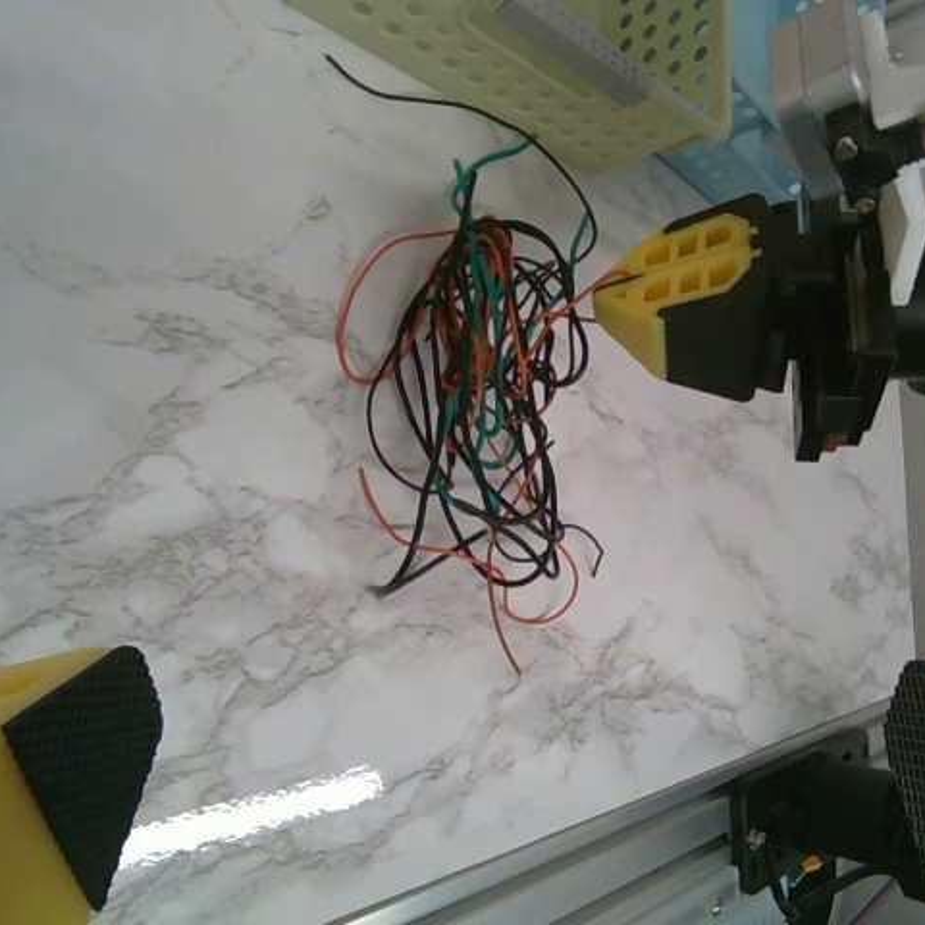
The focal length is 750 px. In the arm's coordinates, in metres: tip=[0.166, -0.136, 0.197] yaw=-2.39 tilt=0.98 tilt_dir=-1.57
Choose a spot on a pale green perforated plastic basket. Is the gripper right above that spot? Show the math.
Pale green perforated plastic basket: at (451, 43)
Where the gripper would land: (84, 615)
Gap right in the picture ~ 0.106 m
Gap up in the picture ~ 0.229 m
Picture right, in the arm's axes = (cos(yaw), sin(yaw)) = (cos(-2.39), sin(-2.39)) = (-0.731, -0.683)
Picture up, in the arm's axes = (-sin(yaw), cos(yaw)) = (0.683, -0.731)
Move = gap right * picture right + gap up * picture up = 0.106 * (-0.731, -0.683) + 0.229 * (0.683, -0.731) = (0.079, -0.240) m
Target = tip + move = (0.166, -0.136) + (0.079, -0.240) = (0.245, -0.376) m
Length of the move = sqrt(0.079**2 + (-0.240)**2) = 0.253 m
Lined up (within 0.02 m)? 0.253 >= 0.02, so no
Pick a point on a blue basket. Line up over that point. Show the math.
Blue basket: at (742, 164)
Where the gripper would land: (84, 615)
Gap right in the picture ~ 0.327 m
Gap up in the picture ~ 0.262 m
Picture right, in the arm's axes = (cos(yaw), sin(yaw)) = (cos(-2.39), sin(-2.39)) = (-0.731, -0.683)
Picture up, in the arm's axes = (-sin(yaw), cos(yaw)) = (0.683, -0.731)
Move = gap right * picture right + gap up * picture up = 0.327 * (-0.731, -0.683) + 0.262 * (0.683, -0.731) = (-0.060, -0.415) m
Target = tip + move = (0.166, -0.136) + (-0.060, -0.415) = (0.106, -0.551) m
Length of the move = sqrt((-0.060)**2 + (-0.415)**2) = 0.419 m
Lined up before moving (within 0.02 m)? 0.419 >= 0.02, so no
